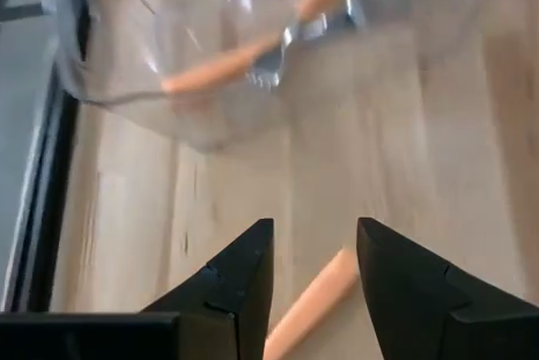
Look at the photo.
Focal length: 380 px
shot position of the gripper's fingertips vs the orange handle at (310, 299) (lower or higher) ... higher
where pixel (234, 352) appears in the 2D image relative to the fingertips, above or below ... below
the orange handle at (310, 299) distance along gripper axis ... 95 mm
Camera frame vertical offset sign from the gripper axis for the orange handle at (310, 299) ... down
